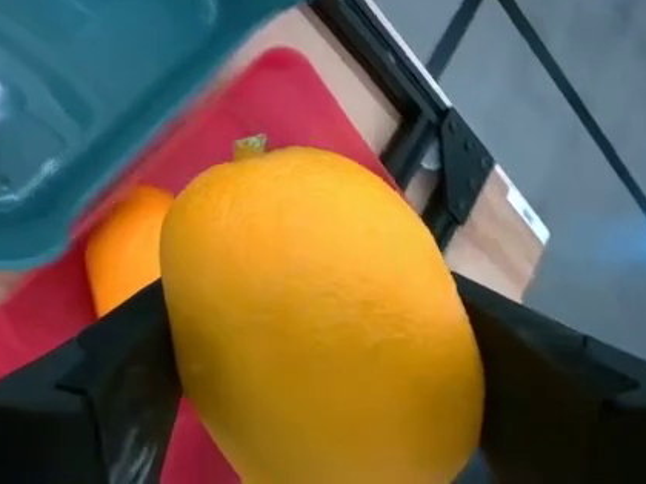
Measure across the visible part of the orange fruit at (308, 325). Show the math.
Actual span ≈ 4.9 cm
Edge pixels: (176, 348), (459, 299)
Apparent span = √((459 − 176)² + (348 − 299)²) = 287 px
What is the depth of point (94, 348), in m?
0.071
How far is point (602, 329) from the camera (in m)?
2.065
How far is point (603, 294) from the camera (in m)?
2.085
